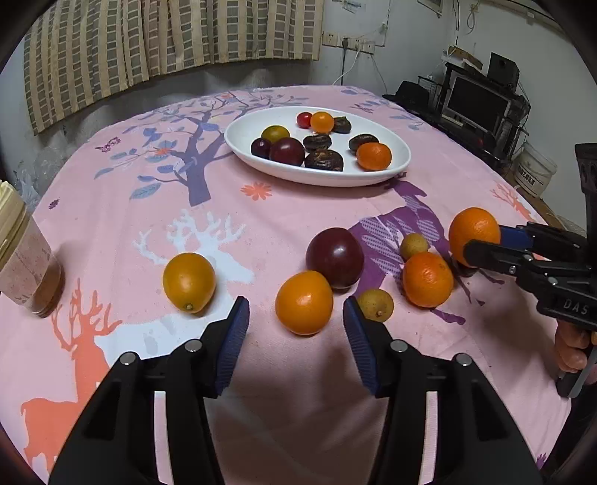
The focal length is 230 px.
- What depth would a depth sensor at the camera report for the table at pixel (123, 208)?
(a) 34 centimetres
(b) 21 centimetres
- b
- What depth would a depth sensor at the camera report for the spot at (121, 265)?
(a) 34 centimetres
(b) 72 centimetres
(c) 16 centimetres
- c
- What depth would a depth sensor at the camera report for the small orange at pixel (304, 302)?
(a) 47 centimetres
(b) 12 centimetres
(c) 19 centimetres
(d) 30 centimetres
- b
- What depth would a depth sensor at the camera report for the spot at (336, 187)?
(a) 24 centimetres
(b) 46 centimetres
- a
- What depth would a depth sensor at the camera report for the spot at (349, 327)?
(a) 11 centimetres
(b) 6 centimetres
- a
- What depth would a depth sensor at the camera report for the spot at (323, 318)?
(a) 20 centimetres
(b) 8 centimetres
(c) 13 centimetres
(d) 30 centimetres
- c
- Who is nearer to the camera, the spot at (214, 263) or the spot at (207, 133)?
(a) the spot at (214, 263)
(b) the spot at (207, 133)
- a
